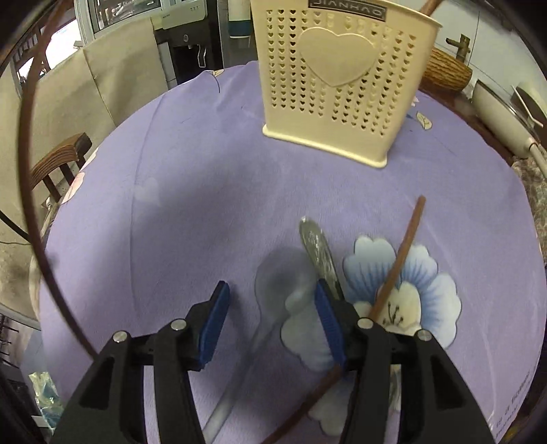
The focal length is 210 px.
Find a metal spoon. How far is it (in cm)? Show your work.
Pixel: (320, 253)
Opposite edges: (311, 261), (331, 254)
Span in the image = sqrt((331 - 311)**2 + (261 - 254)**2) = 21 px
Actual span ~ 1.4 cm
Distance from the camera = focal length * actual span / span in the image = 210 * 1.4 / 21 = 14.0 cm
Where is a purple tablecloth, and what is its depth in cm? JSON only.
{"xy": [191, 191], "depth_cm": 16.8}
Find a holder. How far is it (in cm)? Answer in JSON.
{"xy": [342, 82], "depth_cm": 12.5}
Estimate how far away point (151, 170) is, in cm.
18.4
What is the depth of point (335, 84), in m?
0.129
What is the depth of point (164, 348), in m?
0.058
